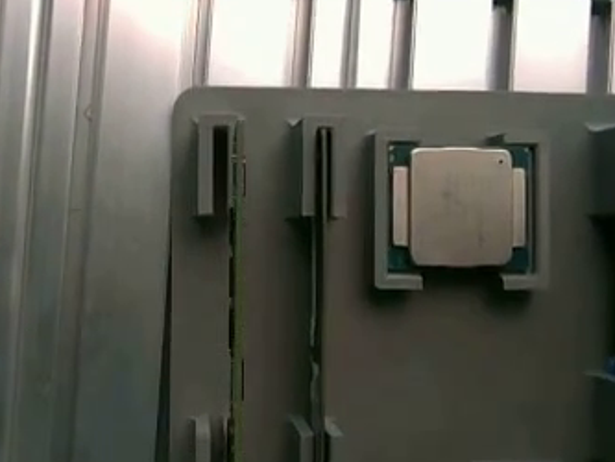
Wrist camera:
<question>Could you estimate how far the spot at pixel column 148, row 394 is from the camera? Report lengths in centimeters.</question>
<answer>27.0</answer>
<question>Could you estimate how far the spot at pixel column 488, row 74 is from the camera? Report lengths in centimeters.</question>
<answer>29.8</answer>
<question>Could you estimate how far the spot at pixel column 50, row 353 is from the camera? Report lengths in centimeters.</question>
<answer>26.5</answer>
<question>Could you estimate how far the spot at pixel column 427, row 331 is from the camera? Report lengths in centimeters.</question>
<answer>28.3</answer>
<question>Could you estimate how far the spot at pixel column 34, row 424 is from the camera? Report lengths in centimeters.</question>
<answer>26.2</answer>
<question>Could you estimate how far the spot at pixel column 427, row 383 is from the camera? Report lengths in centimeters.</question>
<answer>28.3</answer>
